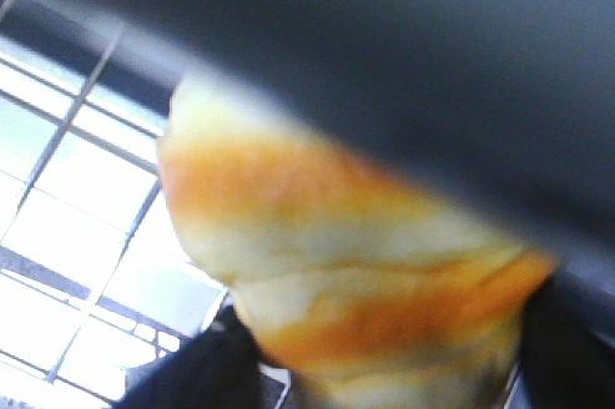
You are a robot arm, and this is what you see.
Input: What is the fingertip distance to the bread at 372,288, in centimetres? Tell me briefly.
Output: The distance separating the bread at 372,288 from the fingertips is 4.0 centimetres.
